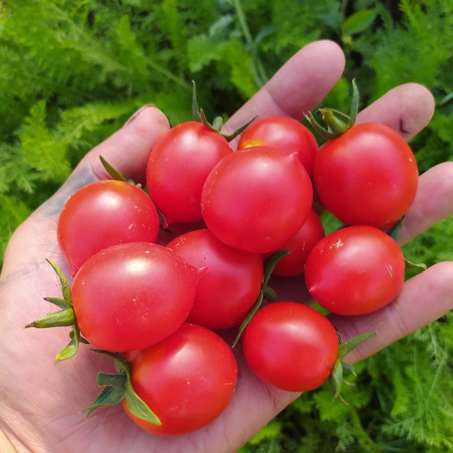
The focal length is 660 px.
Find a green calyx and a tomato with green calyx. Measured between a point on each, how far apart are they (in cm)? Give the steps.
Green calyx: at (62, 317), depth ~ 15.9 cm
Tomato with green calyx: at (126, 298), depth ~ 16.0 cm
Gap across the image ~ 1.6 cm
Depth gap = 16.0 - 15.9 = 0.1 cm
Straight-line distance = sqrt(gap across the image**2 + depth gap**2) = sqrt(1.6**2 + 0.1**2) = 1.6 cm
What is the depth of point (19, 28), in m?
0.236
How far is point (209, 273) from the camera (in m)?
0.176
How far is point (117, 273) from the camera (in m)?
0.161
